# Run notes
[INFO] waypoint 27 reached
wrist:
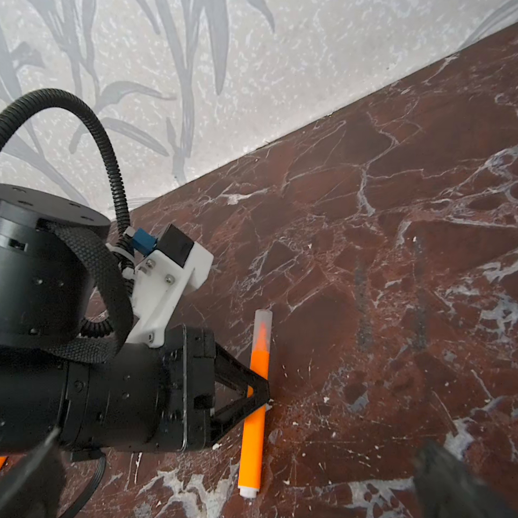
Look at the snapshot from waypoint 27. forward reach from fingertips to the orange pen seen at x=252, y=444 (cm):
12.0
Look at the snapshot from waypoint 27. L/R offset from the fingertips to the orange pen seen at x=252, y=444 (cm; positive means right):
1.7
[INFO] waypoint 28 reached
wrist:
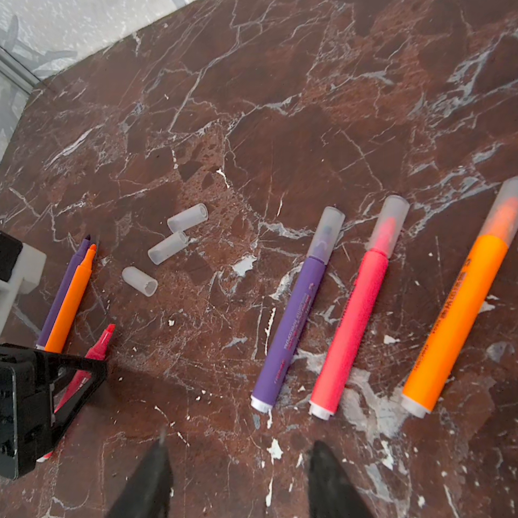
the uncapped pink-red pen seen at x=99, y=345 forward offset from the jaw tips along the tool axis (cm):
20.1
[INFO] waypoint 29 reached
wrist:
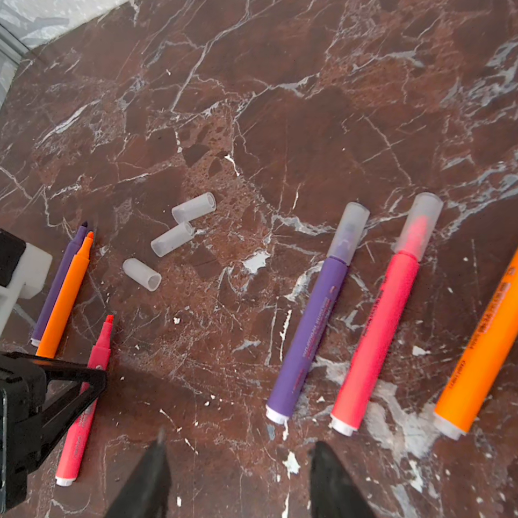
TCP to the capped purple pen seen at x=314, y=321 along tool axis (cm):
11.8
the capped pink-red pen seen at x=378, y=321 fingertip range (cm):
13.7
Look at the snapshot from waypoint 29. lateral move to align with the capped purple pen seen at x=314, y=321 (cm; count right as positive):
5.2
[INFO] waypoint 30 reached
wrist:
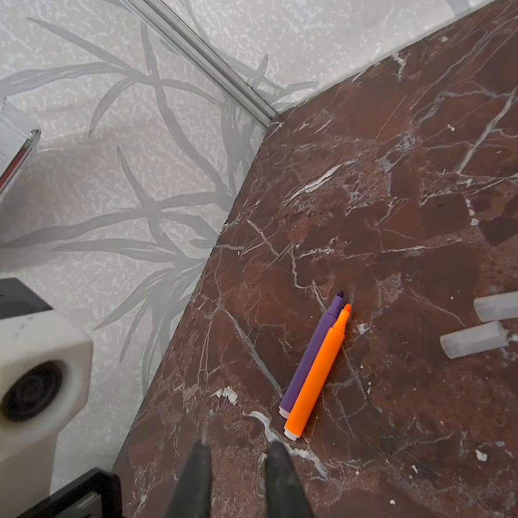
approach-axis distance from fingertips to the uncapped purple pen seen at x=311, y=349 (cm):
20.5
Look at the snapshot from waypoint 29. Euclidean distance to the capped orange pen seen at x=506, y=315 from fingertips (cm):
15.7
